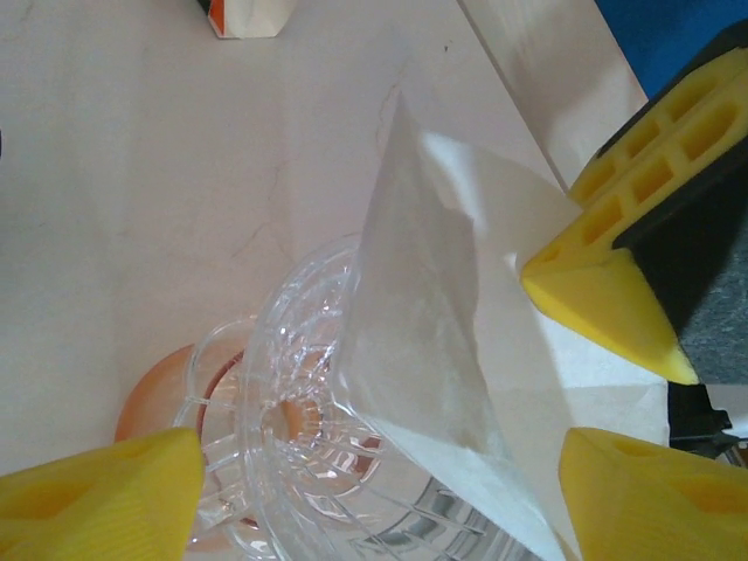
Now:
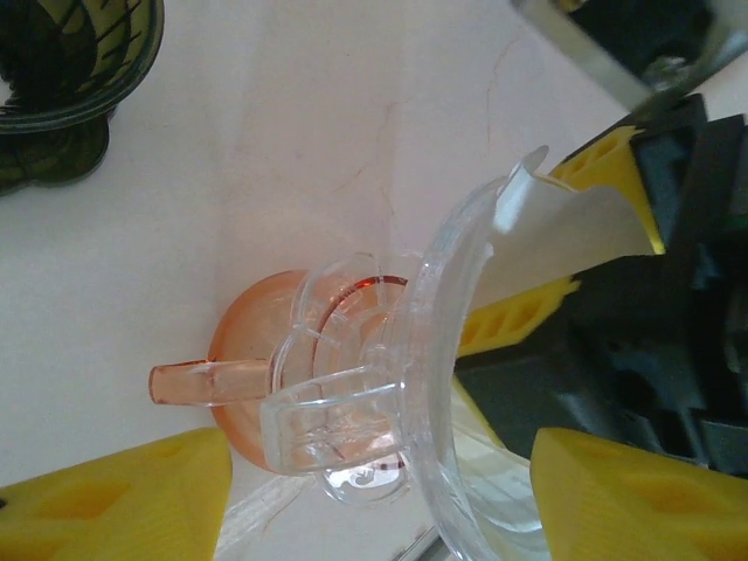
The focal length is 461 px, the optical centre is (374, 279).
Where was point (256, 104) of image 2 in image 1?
[138, 187]
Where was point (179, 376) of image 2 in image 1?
hidden
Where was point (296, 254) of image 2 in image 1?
[199, 325]
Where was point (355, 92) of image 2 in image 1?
[241, 159]
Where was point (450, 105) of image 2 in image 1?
[340, 154]
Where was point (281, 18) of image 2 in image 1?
[154, 101]
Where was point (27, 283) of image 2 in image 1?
out of view
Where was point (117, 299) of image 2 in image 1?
[5, 409]
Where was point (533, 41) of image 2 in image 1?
[415, 82]
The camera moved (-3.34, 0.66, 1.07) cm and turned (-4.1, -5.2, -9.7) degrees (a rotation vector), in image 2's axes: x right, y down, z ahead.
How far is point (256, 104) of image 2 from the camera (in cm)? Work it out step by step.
Same point in image 1: (138, 187)
Lens distortion: small
With the camera's turn undone = (138, 187) rotated by (4.1, 5.2, 9.7) degrees = (205, 122)
Shift in x = 205 - 256 = -51 px
Pixels from centre = 205 - 374 = -169 px
Depth = (focal length × move right - pixels from centre × move ahead) / shift = (461 × (-3.34) - (-169) × 1.07) / (-51) = (-1539.74 - (-180.83)) / (-51) = -1358.91 / (-51) = 26.6 cm
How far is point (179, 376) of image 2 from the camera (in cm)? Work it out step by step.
Same point in image 1: hidden, so can't triangulate
Estimated depth ≈ 16.3 cm
